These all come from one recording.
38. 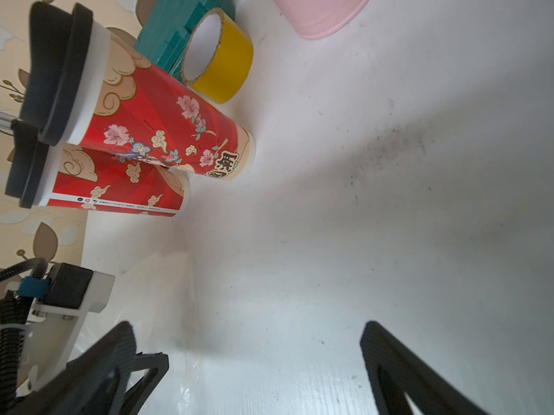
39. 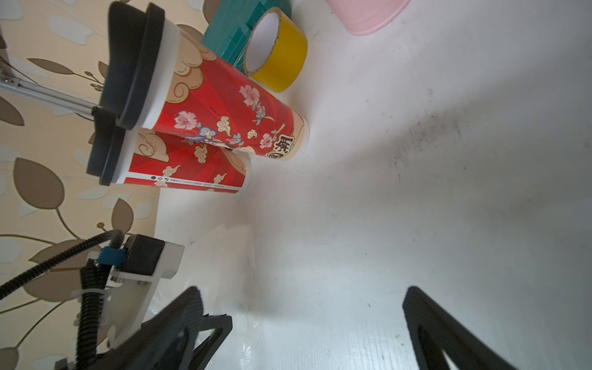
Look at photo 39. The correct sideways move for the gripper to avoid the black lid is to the right.
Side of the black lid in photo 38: left.
